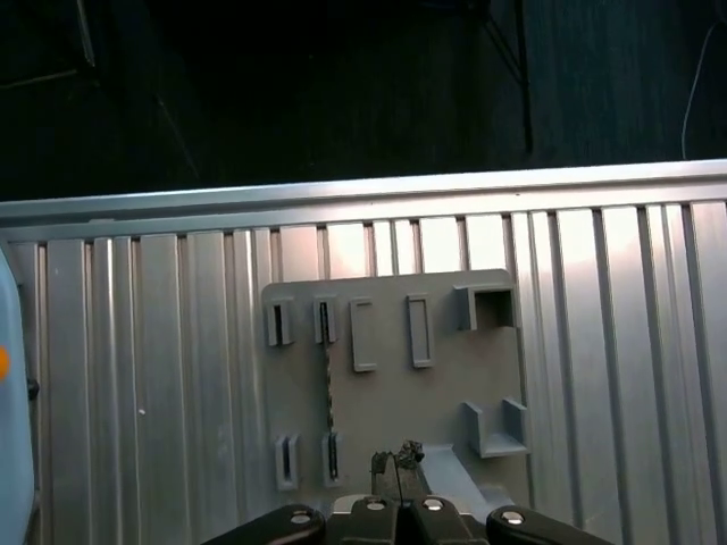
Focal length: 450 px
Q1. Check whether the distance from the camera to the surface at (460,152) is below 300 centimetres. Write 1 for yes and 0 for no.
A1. 1

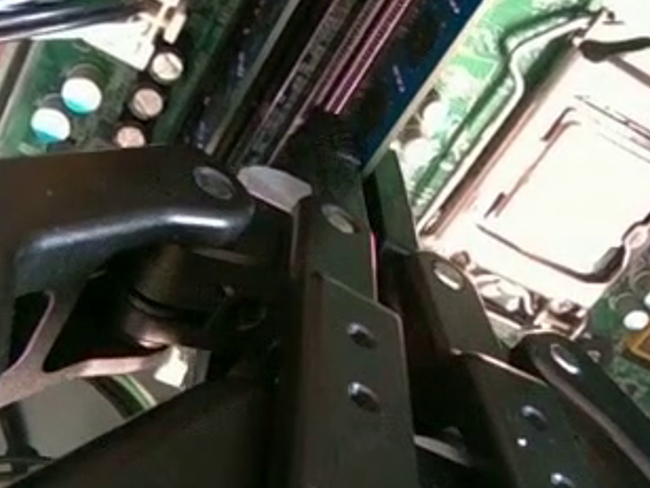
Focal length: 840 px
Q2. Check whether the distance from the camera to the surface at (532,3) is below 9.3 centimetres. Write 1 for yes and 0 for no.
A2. 0

